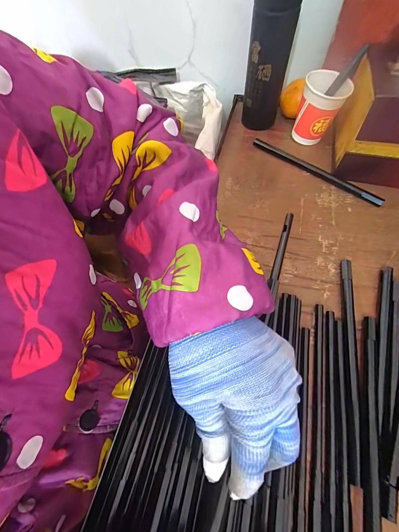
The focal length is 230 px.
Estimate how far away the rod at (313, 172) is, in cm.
38.4
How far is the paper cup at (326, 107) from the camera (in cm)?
39.2
